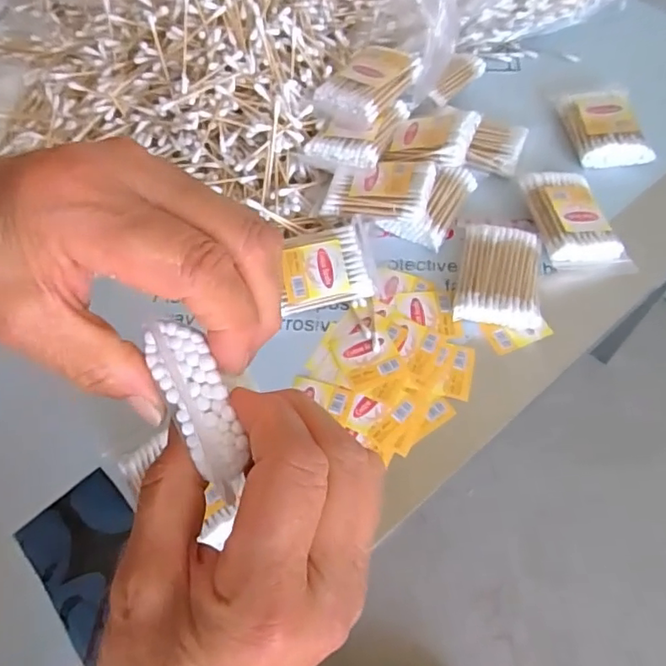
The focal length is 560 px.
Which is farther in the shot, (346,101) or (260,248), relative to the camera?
(346,101)

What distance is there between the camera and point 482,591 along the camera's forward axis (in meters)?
0.722

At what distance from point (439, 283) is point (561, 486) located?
1.612ft

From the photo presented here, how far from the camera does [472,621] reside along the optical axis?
2.314 ft

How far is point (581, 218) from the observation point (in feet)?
1.332

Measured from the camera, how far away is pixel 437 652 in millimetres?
687

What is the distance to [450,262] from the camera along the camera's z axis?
16.55 inches

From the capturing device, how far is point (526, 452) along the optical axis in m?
0.784

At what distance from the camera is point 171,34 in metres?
0.423

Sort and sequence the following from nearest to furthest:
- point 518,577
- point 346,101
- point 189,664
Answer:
point 189,664 < point 346,101 < point 518,577

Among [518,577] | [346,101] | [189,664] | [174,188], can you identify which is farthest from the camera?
[518,577]

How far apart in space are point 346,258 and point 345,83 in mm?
143

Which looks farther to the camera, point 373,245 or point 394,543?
point 394,543

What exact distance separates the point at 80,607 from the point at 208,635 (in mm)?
211

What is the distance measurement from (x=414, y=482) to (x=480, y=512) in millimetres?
471

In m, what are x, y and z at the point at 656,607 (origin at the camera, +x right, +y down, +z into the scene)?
(0.403, 0.342, 0.703)

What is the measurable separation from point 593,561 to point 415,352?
0.534 meters

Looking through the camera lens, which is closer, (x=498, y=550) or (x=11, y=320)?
(x=11, y=320)

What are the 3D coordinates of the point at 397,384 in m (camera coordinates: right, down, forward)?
(0.042, 0.034, 0.368)

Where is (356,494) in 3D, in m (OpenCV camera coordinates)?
(0.007, 0.050, 0.175)

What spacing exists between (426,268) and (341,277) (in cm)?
7.2

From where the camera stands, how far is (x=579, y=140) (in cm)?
46.0

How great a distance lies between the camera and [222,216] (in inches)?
6.89
